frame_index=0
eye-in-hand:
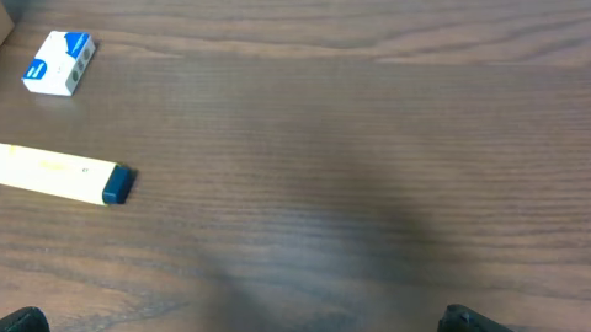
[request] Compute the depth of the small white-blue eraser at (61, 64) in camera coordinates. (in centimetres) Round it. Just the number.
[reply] 28
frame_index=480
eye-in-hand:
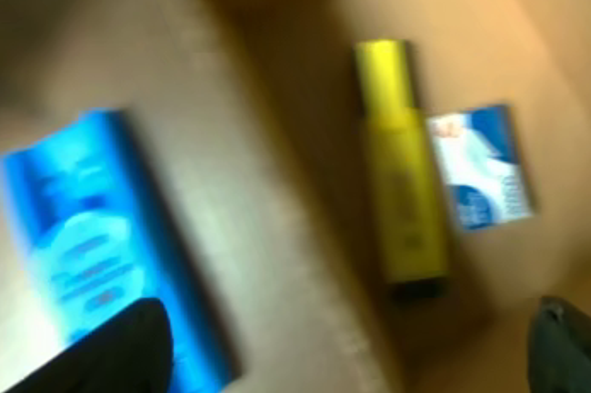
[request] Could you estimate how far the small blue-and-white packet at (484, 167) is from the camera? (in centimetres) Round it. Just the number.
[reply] 24
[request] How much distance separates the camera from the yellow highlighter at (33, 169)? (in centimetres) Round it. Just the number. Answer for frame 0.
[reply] 23
